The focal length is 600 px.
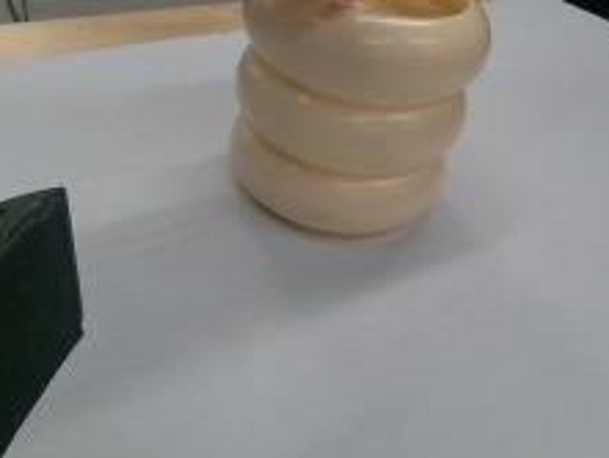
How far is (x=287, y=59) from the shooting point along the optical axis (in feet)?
0.724

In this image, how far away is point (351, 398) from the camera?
0.207m

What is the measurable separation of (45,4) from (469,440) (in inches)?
61.16

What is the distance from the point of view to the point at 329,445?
7.58 inches

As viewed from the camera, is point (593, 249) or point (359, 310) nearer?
point (359, 310)

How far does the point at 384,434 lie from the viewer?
19.8cm

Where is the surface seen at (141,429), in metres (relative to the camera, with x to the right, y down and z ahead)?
(-0.050, 0.061, 0.187)

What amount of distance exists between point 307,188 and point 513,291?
101mm

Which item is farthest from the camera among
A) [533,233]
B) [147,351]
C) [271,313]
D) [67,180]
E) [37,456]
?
[533,233]

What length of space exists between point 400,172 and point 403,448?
0.107 m

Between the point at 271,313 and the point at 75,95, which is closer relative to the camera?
the point at 271,313

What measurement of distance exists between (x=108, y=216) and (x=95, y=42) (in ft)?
0.706

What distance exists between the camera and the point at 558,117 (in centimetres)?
40.1

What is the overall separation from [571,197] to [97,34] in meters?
0.340

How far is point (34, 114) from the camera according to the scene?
309 millimetres

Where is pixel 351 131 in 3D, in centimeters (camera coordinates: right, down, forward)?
(1.8, -3.8, 22.9)

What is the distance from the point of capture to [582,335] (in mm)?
246

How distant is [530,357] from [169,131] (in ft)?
0.676

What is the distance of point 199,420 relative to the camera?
0.631 feet

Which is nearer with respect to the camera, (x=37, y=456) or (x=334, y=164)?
(x=37, y=456)

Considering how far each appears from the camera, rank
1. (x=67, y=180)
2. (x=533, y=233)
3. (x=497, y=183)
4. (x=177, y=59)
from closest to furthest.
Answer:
(x=67, y=180) → (x=533, y=233) → (x=497, y=183) → (x=177, y=59)

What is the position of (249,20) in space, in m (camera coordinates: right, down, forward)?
(-0.022, -0.082, 0.233)

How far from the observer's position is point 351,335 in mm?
228
